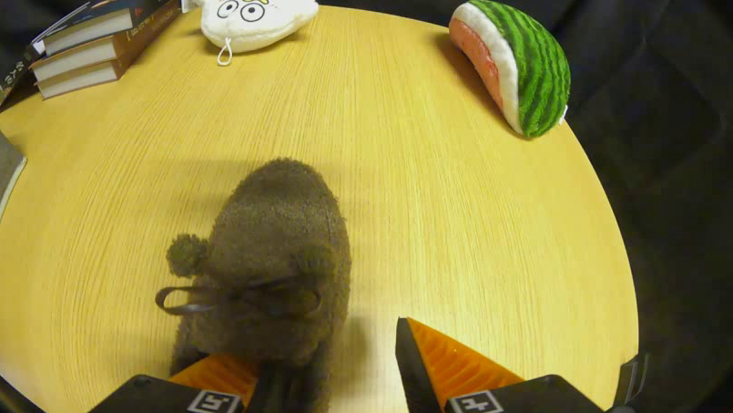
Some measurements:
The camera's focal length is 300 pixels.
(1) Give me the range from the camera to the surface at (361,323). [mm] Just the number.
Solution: 185
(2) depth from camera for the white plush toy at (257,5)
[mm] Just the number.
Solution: 266
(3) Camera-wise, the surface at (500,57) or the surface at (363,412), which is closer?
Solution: surface at (363,412)
